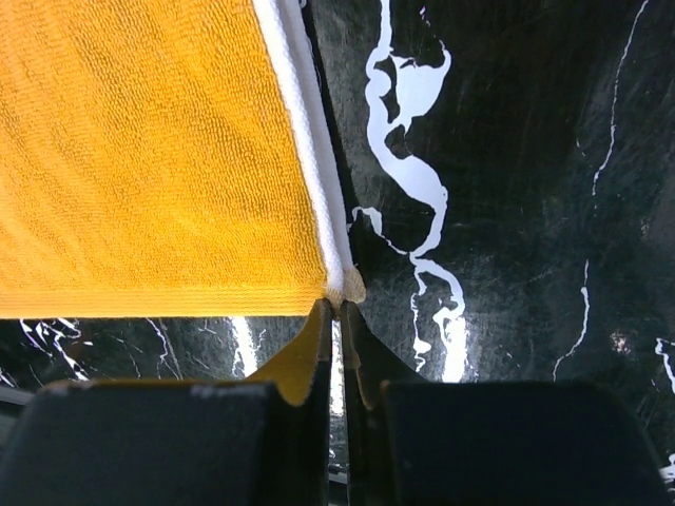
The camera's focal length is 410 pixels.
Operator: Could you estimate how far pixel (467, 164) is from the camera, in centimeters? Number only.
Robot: 12.3
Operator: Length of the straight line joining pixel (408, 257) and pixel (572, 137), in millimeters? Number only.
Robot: 61
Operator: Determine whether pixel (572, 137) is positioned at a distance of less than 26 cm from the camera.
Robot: yes
